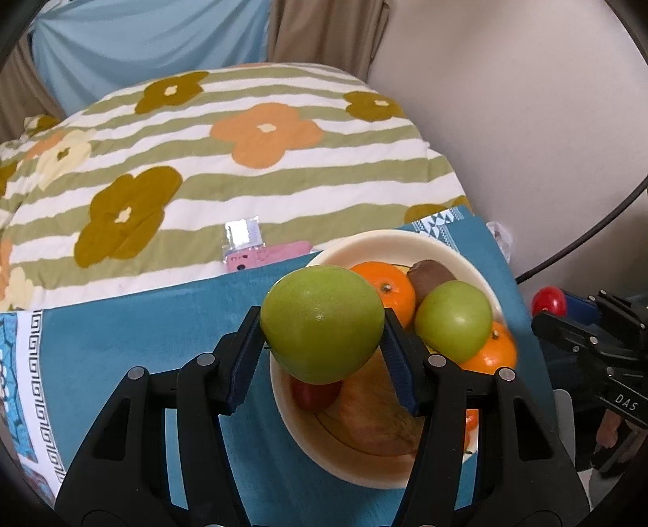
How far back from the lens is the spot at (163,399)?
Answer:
58 millimetres.
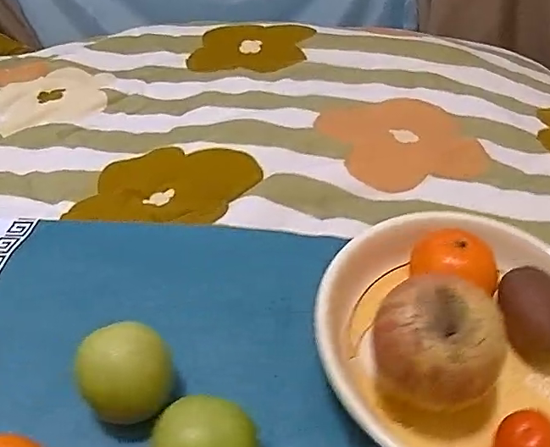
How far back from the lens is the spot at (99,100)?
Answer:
1014 millimetres.
